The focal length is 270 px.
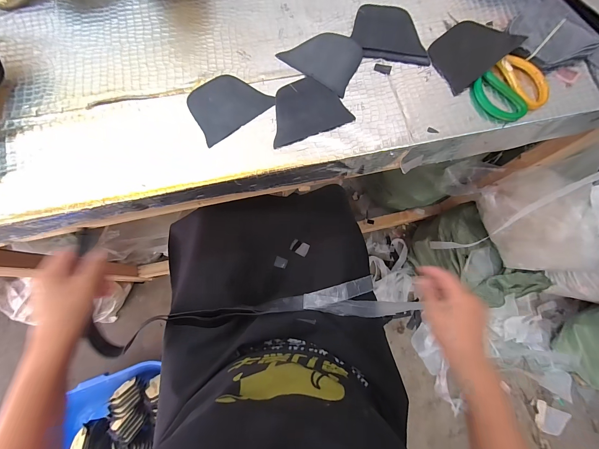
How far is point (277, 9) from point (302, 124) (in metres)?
0.21

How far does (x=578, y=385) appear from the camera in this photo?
96.0 cm

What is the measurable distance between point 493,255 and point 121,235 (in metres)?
1.13

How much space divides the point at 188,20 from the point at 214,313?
18.14 inches

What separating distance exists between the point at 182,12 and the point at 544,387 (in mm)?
1526

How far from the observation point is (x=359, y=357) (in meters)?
0.43

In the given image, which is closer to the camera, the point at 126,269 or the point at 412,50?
the point at 412,50

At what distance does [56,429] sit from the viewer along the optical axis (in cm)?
30.7

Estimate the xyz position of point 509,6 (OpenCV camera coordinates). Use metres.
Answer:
(0.337, -0.349, 0.432)

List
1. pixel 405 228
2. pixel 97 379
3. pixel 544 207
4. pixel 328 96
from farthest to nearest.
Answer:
1. pixel 405 228
2. pixel 97 379
3. pixel 544 207
4. pixel 328 96

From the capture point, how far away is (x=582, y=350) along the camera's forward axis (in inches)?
35.34

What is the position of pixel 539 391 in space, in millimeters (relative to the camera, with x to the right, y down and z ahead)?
(871, 607, 977)

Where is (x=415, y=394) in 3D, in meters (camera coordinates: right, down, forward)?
(0.416, 0.611, 0.968)

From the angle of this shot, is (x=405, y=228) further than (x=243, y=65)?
Yes

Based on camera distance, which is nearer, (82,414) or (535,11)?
(535,11)

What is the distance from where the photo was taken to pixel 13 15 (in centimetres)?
40.3

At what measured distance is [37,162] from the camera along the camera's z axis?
1.161ft

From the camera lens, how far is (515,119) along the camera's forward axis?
0.38m

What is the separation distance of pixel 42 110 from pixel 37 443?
40.9cm

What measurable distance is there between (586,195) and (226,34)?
0.74 m

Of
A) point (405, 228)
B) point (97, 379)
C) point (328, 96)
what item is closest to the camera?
point (328, 96)

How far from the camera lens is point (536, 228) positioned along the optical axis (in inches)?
25.19

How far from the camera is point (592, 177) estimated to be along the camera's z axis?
0.52 metres
